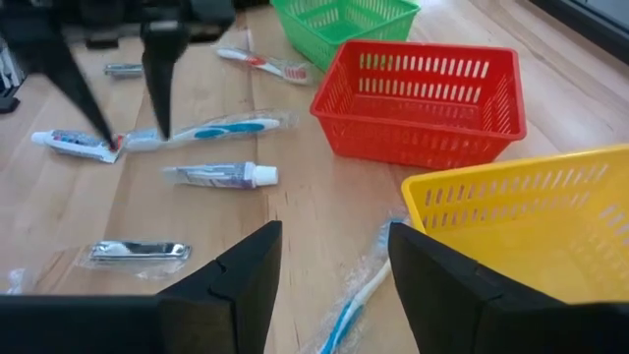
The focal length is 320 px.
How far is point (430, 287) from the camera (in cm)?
7.9
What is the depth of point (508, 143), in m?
0.21
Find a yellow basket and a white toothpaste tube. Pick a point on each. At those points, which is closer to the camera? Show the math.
Yellow basket: pixel (529, 214), depth: about 22.5 cm
White toothpaste tube: pixel (232, 175), depth: about 26.5 cm
Comparison: 22.5 < 26.5
Closer: yellow basket
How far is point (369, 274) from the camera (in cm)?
22.0
